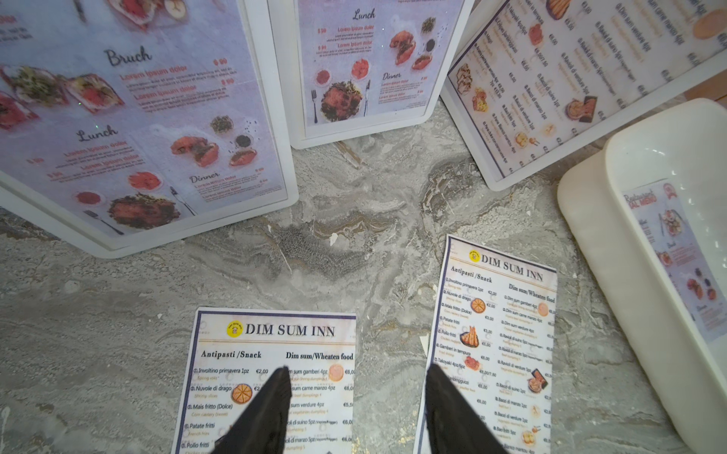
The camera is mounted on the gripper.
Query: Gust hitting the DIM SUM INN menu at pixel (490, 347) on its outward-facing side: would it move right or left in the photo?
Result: left
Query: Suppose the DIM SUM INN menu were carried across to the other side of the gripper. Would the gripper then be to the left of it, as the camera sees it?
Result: no
